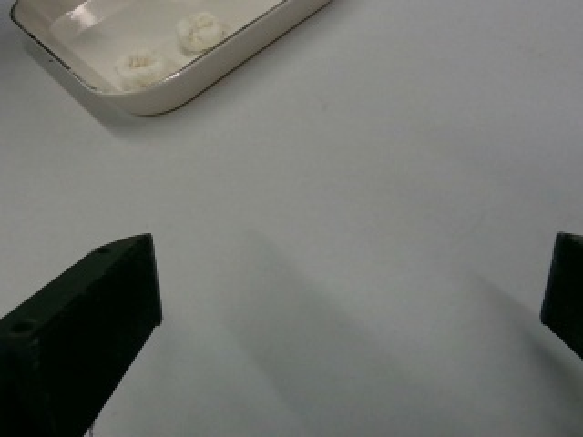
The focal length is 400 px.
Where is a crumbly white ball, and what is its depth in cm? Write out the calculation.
Location: (201, 31)
Edges: (178, 39), (223, 24)
Apparent span = √((223 − 178)² + (39 − 24)²) = 47 px
True span ≈ 2.3 cm
Distance = focal length × true span / apparent span = 400 × 2.3 / 47 = 19.6 cm
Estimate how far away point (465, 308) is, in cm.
10.9
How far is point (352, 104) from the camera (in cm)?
16.2
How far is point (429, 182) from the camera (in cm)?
13.5
